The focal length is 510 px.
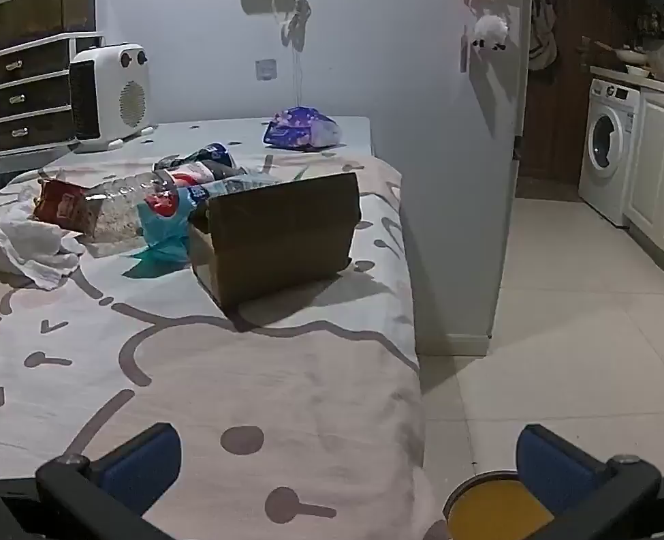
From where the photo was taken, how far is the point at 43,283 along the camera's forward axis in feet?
1.443

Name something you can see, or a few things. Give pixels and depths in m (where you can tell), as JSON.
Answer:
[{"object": "brown cardboard box", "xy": [273, 236], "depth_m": 0.399}, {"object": "purple bag", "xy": [299, 127], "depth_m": 0.917}, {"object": "bed", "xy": [214, 399], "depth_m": 0.301}, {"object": "clear plastic bottle", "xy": [124, 205]}, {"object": "teal wrapper", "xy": [162, 229], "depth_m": 0.458}, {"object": "white heater", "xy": [107, 94], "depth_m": 1.003}]

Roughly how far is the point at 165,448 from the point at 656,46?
12.374 feet

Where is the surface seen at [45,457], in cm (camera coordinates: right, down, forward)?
(-16.9, 10.6, 24.7)

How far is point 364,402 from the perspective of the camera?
296 mm

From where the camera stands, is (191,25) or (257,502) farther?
(191,25)

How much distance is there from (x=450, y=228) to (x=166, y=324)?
117.0 centimetres

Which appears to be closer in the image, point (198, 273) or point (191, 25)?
point (198, 273)

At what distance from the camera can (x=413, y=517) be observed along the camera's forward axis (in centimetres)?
22.7

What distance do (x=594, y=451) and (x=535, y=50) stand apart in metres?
2.797

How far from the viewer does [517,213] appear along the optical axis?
2859 mm

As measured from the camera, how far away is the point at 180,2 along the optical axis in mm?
1206

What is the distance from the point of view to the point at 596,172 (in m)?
2.866

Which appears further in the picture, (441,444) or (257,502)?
(441,444)

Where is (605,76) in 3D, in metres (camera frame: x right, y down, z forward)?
(1.714, -1.265, 2.712)

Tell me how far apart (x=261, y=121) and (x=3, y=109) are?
721 mm

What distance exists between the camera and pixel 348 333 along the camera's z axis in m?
0.364

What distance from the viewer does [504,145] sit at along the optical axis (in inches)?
51.90
